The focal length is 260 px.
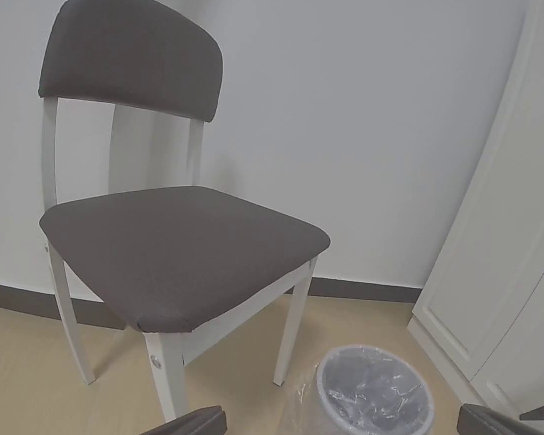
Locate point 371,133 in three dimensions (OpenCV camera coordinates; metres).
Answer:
(0.338, -0.314, 0.887)

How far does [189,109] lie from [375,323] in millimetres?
967

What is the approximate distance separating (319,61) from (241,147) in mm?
377

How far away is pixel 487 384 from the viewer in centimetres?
46.3

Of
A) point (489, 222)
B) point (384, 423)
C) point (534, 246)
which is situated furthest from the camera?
point (489, 222)

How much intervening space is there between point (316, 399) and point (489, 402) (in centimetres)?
59.9

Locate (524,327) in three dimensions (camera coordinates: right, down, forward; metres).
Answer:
(0.652, 0.257, 0.418)

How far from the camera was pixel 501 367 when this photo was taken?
17.37 inches

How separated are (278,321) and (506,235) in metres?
0.812

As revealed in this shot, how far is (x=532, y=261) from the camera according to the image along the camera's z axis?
451 mm

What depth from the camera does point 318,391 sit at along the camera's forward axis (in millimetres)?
341

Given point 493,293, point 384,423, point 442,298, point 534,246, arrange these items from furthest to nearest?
point 442,298 → point 493,293 → point 534,246 → point 384,423

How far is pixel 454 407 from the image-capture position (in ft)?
1.705

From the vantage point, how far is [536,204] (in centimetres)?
47.9

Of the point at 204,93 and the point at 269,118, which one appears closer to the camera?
the point at 204,93

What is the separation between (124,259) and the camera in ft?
0.858

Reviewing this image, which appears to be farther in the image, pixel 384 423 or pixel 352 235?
pixel 352 235

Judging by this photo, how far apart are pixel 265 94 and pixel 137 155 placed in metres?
0.420

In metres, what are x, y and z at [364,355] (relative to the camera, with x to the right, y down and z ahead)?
(0.181, 0.279, 0.449)

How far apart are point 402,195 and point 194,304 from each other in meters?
0.967

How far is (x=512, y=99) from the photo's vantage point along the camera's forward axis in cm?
61.0

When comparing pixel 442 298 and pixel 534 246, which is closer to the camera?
pixel 534 246

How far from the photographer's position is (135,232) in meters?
0.331
